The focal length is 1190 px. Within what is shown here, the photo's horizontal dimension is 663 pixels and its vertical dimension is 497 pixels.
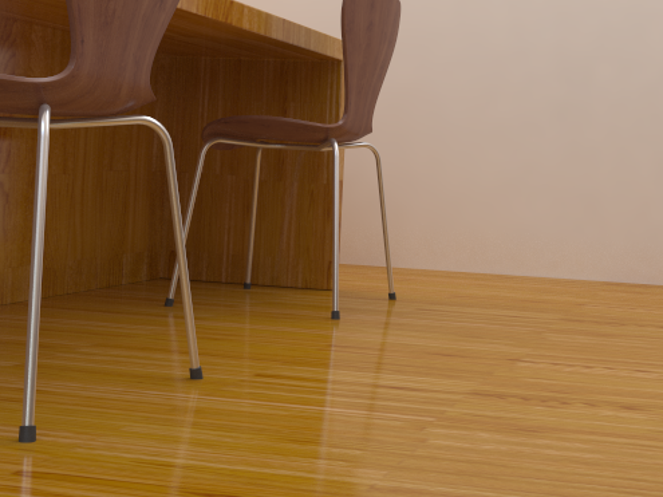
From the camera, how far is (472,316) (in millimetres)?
2496

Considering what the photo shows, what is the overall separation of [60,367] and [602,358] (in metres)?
0.87

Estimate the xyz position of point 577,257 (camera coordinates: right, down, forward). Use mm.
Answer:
(725, 30, 3462)

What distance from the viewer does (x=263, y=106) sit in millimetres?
2936

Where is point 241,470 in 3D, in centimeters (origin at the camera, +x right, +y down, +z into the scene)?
(-9, 22, 121)

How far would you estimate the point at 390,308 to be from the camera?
102 inches

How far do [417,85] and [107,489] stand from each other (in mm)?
2599

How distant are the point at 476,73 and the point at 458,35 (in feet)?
0.42

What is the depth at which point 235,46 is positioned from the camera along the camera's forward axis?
2655 mm

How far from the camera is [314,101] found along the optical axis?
2.89 metres

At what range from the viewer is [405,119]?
3.61 metres

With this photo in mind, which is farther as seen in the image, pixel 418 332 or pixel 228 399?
pixel 418 332

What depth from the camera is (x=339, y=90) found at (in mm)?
2871

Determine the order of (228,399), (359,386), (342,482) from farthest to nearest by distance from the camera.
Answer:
1. (359,386)
2. (228,399)
3. (342,482)

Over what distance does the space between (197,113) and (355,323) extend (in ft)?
2.96

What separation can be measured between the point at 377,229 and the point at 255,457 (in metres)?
2.42

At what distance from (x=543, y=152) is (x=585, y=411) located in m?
2.02

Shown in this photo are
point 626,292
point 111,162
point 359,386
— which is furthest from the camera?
point 626,292

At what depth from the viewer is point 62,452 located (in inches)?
50.0

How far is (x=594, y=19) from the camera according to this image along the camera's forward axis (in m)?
3.41

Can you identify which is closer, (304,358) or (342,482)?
(342,482)

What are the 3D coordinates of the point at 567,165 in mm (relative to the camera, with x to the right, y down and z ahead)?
(695, -243, 3455)

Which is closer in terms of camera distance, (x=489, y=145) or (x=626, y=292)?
(x=626, y=292)
